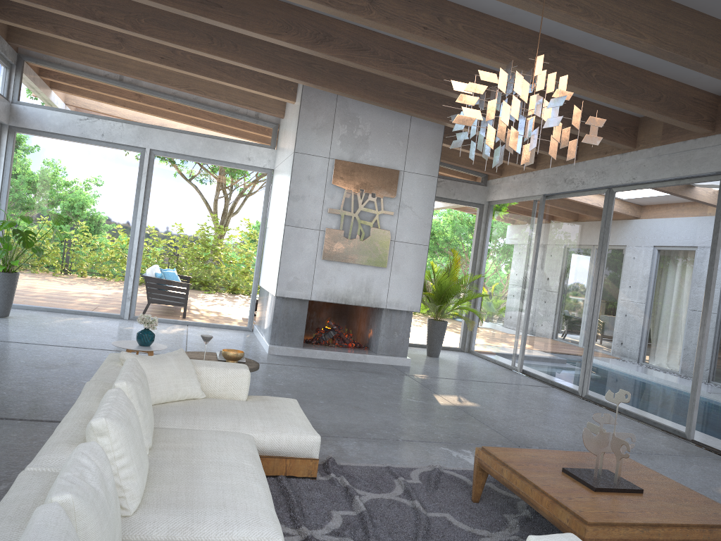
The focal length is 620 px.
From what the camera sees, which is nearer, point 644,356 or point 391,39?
point 391,39

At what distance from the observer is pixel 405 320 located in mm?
8847

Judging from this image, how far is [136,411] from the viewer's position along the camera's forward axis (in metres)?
2.70

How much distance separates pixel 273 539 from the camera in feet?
7.82

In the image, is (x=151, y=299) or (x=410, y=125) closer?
(x=410, y=125)

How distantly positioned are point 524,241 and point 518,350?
1704 mm

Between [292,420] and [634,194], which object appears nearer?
[292,420]

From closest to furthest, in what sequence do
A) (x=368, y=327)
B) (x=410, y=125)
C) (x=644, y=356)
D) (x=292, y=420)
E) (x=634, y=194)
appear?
(x=292, y=420)
(x=644, y=356)
(x=634, y=194)
(x=410, y=125)
(x=368, y=327)

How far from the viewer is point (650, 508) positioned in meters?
3.06

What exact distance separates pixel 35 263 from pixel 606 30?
8.42m

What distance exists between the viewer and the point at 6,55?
28.6ft

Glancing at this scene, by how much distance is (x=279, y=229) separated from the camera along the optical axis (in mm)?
8667

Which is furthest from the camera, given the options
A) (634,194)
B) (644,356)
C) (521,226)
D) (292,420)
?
(521,226)

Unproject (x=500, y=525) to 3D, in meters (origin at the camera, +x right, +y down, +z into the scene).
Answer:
(0.78, 1.42, 3.49)

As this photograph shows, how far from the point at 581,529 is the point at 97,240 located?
8.66 meters

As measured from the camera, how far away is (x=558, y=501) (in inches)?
118

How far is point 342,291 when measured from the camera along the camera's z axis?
27.8 ft

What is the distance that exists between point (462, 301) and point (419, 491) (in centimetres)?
632

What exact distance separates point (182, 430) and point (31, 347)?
4094 millimetres

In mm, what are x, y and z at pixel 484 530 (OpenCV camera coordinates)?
(670, 1402, 3366)

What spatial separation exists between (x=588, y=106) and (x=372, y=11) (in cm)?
320

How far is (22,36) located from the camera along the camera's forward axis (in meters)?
8.71

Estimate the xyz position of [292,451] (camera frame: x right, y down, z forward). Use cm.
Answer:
(-41, 109, 376)
